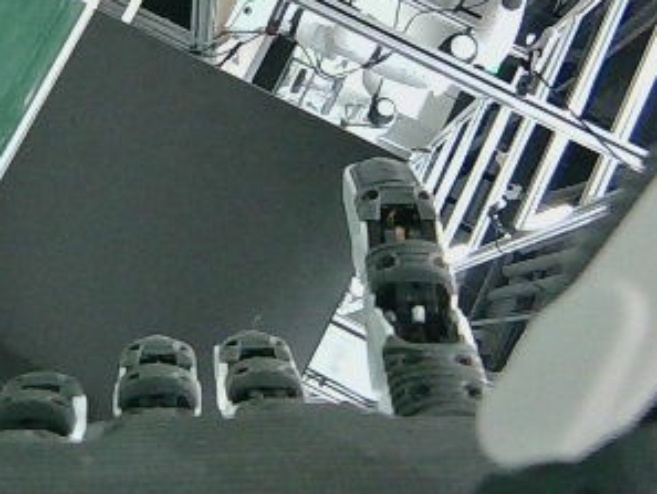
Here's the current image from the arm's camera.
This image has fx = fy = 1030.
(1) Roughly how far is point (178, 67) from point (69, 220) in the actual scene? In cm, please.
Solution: 10.5
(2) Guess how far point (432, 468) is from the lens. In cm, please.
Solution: 9.0
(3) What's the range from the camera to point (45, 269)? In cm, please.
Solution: 56.7
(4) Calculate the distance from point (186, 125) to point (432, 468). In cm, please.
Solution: 47.4
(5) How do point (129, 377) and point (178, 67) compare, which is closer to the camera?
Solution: point (129, 377)
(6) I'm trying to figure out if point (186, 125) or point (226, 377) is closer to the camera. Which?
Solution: point (226, 377)
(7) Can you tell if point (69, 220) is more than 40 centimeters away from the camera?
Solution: yes
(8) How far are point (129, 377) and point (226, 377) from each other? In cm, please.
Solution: 2.4
